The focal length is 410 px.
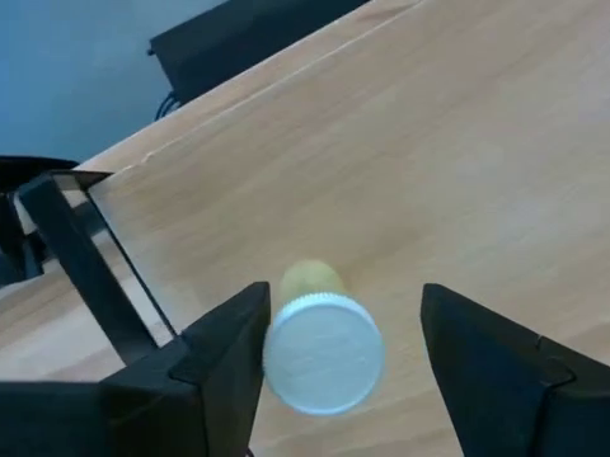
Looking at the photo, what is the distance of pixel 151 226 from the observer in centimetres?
14.5

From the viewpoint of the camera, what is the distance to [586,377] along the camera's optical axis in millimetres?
60

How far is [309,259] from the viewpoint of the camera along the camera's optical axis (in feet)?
0.481

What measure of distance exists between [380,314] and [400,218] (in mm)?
35

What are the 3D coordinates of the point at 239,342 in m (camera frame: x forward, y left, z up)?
(0.073, 0.012, -0.020)

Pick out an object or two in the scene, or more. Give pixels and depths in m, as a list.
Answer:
- shelf (517,151): 0.143 m

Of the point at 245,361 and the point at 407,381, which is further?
the point at 407,381

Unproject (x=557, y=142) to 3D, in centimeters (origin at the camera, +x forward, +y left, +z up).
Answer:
(14.3, -9.0, 3.1)

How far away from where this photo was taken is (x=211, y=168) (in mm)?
144

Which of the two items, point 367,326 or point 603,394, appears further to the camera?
point 367,326

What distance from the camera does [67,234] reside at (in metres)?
0.106

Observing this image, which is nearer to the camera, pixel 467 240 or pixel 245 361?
pixel 245 361

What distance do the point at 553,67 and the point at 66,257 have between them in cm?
16.5

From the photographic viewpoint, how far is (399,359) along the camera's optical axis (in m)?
0.150

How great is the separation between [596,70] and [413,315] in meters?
0.108

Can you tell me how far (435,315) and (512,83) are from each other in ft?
0.311

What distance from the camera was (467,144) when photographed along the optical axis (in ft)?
0.469

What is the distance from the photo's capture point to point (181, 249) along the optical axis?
0.479 ft
